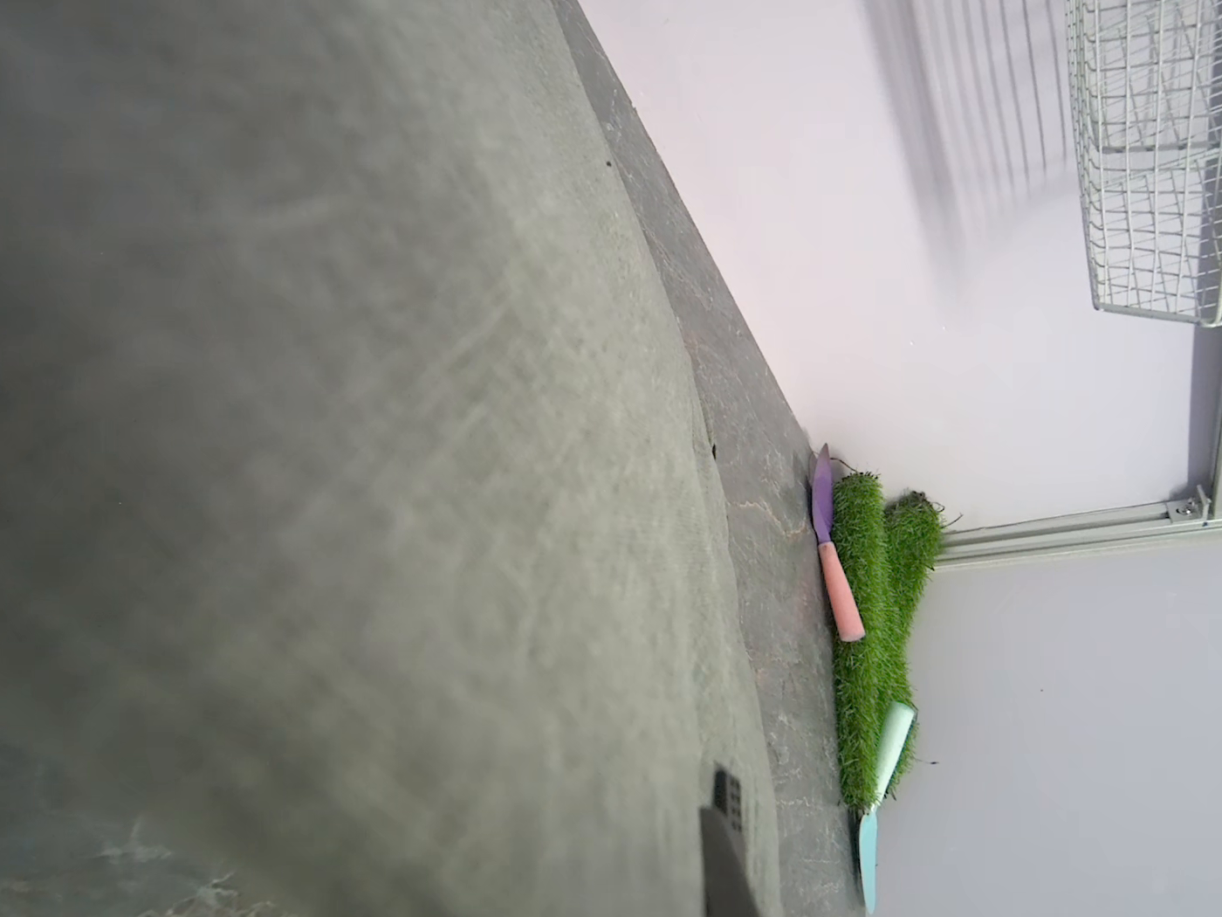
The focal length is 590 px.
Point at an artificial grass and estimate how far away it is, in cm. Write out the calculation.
Position in the image: (875, 678)
Opposite edges: (875, 804), (888, 507)
Apparent size = √((888 − 875)² + (804 − 507)²) = 297 px
Real size ≈ 35.1 cm
Distance from the camera = focal length × real size / apparent size = 590 × 35.1 / 297 = 69.7 cm
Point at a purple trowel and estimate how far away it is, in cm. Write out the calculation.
Position in the image: (845, 612)
Opposite edges: (816, 462), (851, 641)
Apparent size = √((851 − 816)² + (641 − 462)²) = 182 px
Real size ≈ 19.0 cm
Distance from the camera = focal length × real size / apparent size = 590 × 19.0 / 182 = 61.6 cm
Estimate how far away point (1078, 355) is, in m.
0.567
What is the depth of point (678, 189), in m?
0.498
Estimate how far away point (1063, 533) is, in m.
0.742
